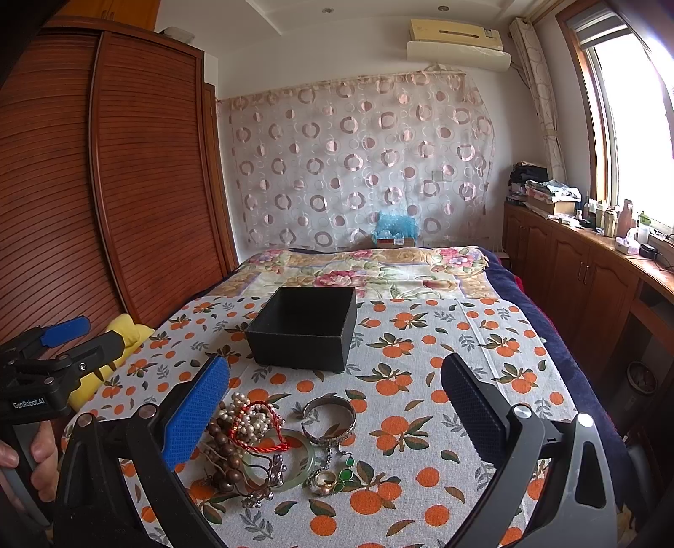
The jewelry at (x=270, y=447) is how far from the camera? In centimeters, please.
about 21.2 centimeters
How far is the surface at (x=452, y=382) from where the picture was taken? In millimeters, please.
about 93 millimeters
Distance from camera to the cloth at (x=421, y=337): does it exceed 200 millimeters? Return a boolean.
true
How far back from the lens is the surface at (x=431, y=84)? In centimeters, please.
about 152.6 centimeters
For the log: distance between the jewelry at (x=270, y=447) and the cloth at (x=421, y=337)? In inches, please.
about 9.9 inches
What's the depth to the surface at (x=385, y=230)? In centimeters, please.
about 209.2 centimeters
